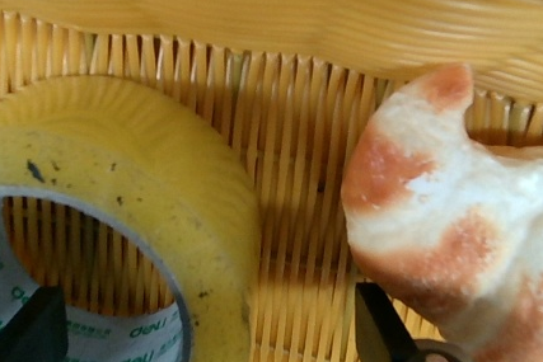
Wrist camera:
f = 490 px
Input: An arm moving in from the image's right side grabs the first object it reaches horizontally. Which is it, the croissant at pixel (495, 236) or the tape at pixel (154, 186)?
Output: The croissant.
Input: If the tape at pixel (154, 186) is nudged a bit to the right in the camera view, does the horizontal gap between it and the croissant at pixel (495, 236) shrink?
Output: Yes.
